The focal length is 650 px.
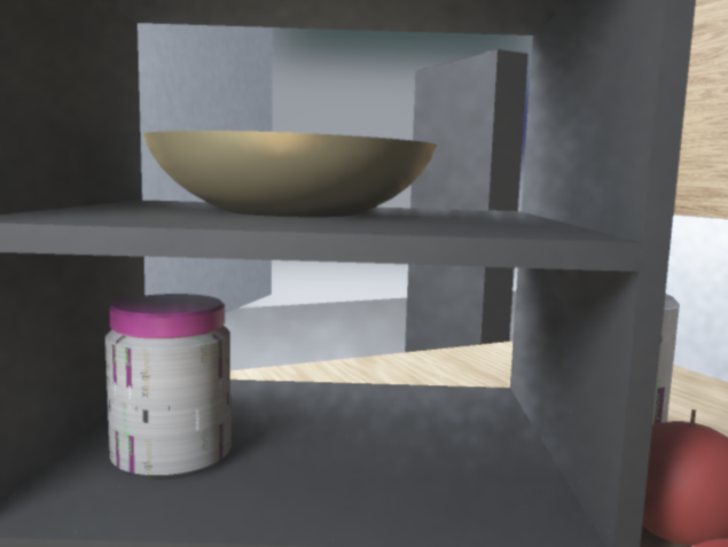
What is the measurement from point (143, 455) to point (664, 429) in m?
0.303

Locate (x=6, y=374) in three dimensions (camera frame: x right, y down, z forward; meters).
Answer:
(-0.200, 0.057, 0.369)

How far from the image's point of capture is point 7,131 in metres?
0.364

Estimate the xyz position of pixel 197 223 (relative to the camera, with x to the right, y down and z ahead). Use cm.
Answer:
(-8.7, -2.6, 34.3)

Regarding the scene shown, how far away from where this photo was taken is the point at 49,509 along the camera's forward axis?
36.1 cm

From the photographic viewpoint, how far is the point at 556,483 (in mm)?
403

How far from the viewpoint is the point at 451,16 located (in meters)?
0.487

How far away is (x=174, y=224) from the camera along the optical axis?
332 millimetres

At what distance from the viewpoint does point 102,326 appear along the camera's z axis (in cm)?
49.5

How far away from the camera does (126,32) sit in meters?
0.527

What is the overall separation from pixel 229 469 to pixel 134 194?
26.0 centimetres

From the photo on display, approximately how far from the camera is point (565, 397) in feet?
1.359

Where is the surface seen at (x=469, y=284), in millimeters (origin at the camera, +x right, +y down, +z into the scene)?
(331, 36, 2027)

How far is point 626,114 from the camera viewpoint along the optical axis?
1.072 feet
